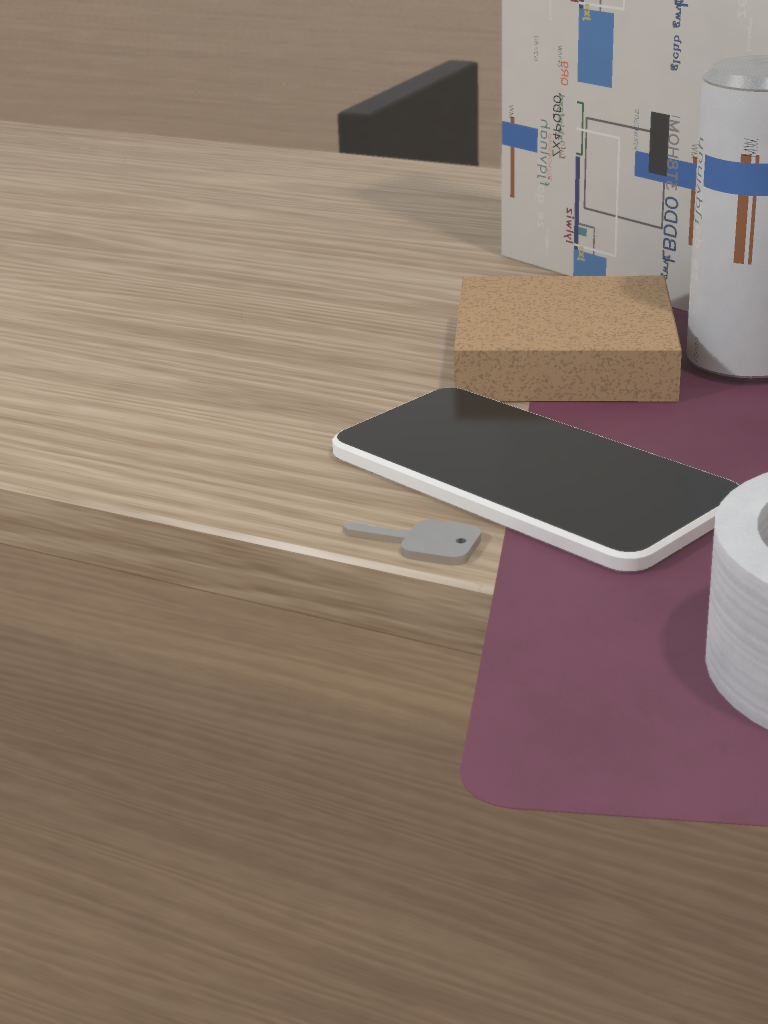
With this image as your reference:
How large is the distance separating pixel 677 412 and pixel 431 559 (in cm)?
16.6

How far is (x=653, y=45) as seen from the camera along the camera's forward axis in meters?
0.754

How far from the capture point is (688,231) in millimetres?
774

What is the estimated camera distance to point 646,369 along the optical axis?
0.687 metres

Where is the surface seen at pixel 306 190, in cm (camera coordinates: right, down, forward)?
(-4.9, -20.4, 101.2)

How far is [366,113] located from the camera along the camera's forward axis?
2.638 metres

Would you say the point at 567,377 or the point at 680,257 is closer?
the point at 567,377

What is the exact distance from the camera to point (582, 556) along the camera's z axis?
1.870 feet

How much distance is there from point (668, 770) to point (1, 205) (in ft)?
2.258

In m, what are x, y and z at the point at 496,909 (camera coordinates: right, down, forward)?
(0.094, 0.331, 1.330)

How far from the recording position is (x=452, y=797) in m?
1.467

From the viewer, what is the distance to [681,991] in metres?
1.240

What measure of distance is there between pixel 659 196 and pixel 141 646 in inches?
41.83

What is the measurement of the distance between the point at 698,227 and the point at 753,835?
2.758 ft

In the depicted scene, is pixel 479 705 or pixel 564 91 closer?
pixel 479 705

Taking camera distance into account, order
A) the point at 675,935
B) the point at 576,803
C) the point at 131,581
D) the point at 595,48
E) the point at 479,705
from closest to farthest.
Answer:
the point at 576,803
the point at 479,705
the point at 595,48
the point at 675,935
the point at 131,581

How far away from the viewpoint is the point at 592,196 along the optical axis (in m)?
0.814
